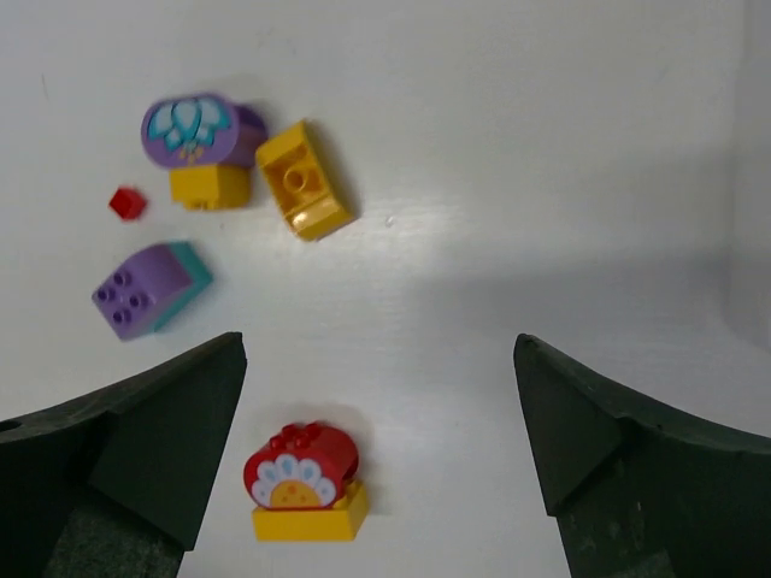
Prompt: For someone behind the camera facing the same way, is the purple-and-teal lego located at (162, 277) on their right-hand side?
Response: No.

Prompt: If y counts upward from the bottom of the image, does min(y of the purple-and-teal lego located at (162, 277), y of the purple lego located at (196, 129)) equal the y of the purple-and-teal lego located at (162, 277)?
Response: Yes.

